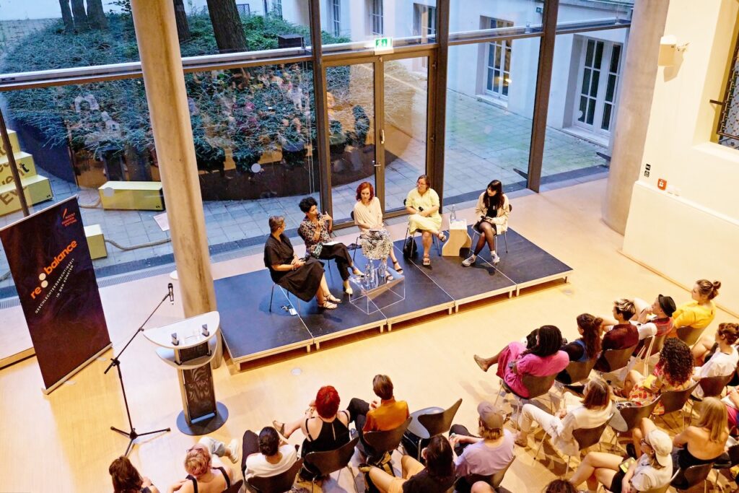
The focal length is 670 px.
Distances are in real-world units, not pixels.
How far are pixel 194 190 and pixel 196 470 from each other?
2454 millimetres

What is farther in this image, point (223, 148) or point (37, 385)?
point (223, 148)

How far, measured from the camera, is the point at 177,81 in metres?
5.32

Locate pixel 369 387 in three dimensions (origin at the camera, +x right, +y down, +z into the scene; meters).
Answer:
(0.00, 1.30, 6.20)

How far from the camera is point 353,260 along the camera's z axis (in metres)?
7.80

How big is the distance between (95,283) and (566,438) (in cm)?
447

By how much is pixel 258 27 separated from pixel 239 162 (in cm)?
164

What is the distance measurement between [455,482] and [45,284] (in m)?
3.84

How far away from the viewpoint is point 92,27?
7035mm

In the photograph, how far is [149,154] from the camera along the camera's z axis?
789 centimetres

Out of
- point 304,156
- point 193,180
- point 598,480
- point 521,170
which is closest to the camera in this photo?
point 598,480

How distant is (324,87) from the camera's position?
328 inches

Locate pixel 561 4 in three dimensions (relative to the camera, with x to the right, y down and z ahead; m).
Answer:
(2.81, -3.54, 9.81)

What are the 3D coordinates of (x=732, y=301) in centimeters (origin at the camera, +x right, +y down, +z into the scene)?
(396, 60, 730)

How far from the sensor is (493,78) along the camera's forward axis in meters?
9.54

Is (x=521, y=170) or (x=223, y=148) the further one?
(x=521, y=170)

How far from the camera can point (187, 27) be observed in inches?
296

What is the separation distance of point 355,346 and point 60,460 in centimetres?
284

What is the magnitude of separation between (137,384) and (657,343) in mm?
4782

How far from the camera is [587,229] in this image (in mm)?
9172

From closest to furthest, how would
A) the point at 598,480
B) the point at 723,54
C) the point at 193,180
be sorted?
the point at 598,480
the point at 193,180
the point at 723,54

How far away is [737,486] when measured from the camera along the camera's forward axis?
4852 millimetres

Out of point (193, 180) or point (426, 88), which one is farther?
point (426, 88)
